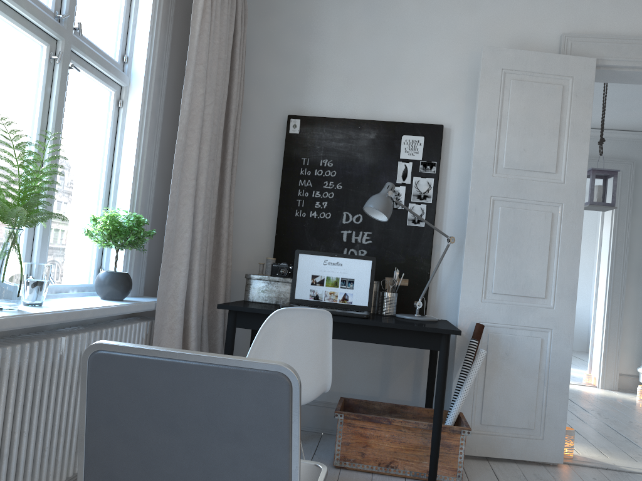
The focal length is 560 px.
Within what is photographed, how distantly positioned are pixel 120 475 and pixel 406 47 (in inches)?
119

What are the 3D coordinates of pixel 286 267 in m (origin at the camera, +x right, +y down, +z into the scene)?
(-0.19, 0.09, 3.06)

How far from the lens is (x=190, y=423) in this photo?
1.04 metres

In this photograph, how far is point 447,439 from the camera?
8.85ft

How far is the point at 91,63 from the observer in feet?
7.77

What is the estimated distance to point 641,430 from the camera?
4222mm

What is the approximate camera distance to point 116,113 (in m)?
2.63

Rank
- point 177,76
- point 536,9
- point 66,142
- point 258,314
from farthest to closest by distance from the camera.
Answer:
1. point 536,9
2. point 177,76
3. point 258,314
4. point 66,142

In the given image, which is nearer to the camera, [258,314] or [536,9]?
[258,314]

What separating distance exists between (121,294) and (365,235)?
1496 millimetres

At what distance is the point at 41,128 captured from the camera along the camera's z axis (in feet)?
6.89

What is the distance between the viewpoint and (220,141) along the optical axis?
3.12 metres

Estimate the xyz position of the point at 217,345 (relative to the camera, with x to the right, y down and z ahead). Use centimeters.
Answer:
(-58, 53, 313)

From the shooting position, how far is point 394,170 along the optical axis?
3.34m

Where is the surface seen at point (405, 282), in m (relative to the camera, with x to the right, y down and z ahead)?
(0.48, 0.18, 3.17)

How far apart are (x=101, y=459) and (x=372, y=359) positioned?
2.40 metres

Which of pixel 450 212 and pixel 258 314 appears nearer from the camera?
pixel 258 314

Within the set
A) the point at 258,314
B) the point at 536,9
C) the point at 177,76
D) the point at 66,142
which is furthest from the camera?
the point at 536,9

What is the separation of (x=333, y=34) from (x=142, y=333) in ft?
7.09

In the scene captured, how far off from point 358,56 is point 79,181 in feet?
6.17

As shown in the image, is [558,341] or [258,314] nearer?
[258,314]

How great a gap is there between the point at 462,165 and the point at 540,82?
24.7 inches

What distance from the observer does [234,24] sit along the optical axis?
3.26 m
